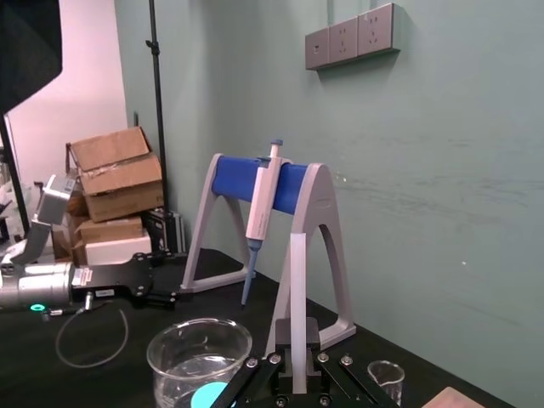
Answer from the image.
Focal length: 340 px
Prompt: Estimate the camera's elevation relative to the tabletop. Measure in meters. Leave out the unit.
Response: 0.306

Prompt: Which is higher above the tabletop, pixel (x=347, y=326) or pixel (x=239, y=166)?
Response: pixel (x=239, y=166)

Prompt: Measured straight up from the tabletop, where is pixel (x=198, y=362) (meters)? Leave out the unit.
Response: 0.082

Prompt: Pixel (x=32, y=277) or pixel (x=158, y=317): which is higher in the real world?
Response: pixel (x=32, y=277)

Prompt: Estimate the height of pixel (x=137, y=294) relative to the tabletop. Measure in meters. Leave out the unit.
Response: 0.112

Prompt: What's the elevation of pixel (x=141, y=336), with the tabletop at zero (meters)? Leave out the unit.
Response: 0.000

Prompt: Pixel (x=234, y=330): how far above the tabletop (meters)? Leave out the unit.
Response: 0.114

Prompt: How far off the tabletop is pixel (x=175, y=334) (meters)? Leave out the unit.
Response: 0.110

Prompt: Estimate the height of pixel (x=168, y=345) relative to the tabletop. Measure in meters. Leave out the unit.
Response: 0.105

